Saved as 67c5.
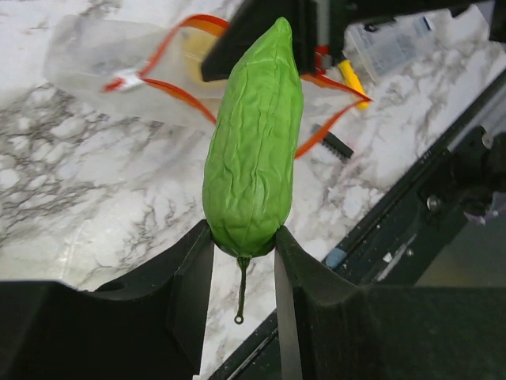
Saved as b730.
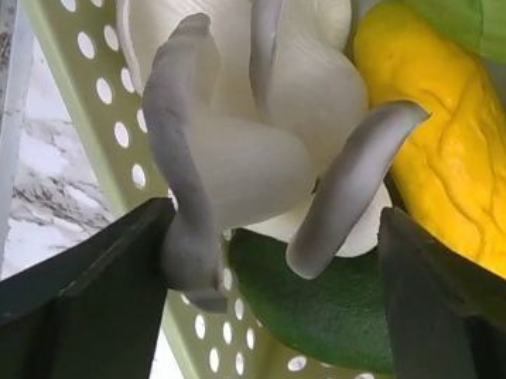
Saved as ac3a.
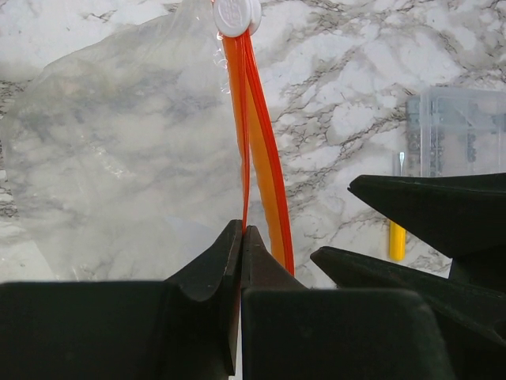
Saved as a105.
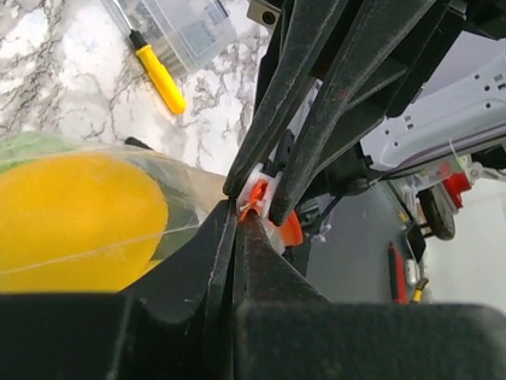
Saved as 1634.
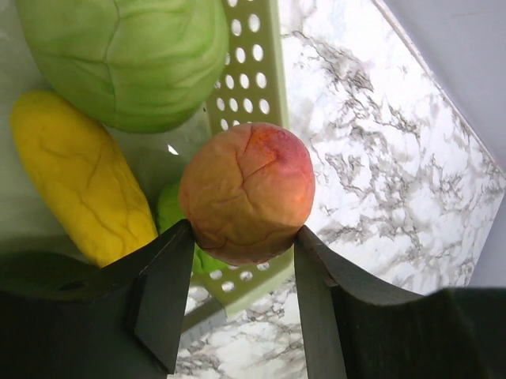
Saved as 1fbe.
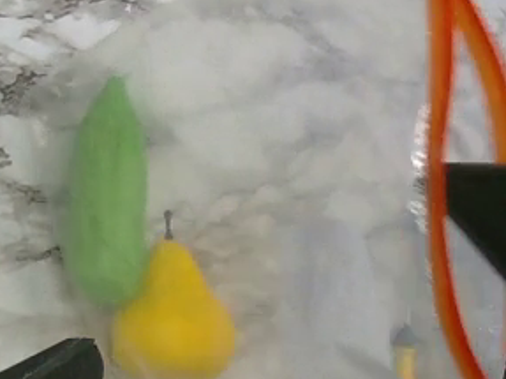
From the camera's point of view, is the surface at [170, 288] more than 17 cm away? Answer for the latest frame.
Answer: yes
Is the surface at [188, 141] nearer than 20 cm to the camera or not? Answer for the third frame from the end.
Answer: no
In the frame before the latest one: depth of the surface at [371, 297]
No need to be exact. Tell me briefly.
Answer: Depth: 6 cm.
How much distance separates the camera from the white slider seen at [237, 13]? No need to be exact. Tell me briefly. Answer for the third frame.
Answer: Depth: 11 cm.
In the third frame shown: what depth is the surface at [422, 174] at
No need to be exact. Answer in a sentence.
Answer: The surface at [422, 174] sits about 42 cm away.
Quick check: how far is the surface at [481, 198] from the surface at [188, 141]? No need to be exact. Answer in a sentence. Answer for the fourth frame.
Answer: They're about 262 cm apart.
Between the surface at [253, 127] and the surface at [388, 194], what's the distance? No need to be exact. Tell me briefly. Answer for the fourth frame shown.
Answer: Roughly 102 cm in a straight line.
